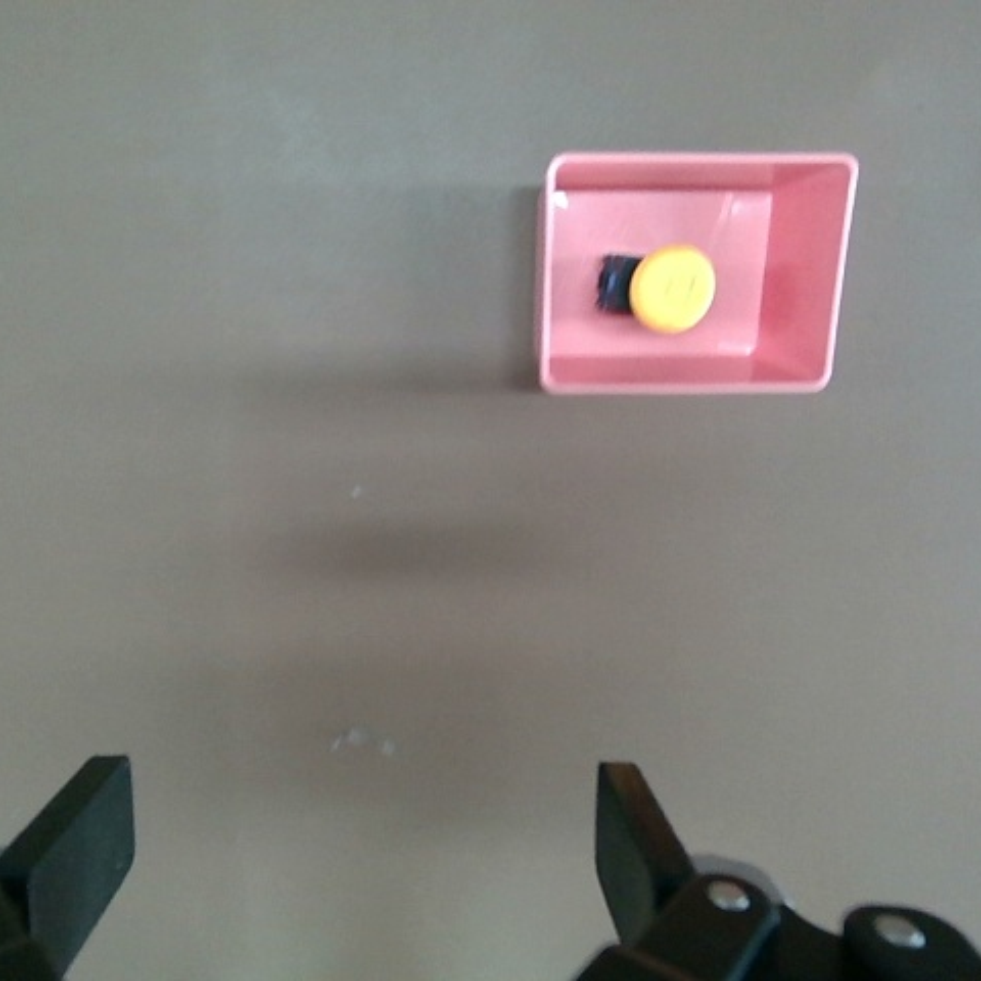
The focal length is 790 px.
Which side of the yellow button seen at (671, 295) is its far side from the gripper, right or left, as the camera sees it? right
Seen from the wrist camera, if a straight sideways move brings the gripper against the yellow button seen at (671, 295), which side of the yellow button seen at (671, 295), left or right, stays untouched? right
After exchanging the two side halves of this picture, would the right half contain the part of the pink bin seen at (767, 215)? no
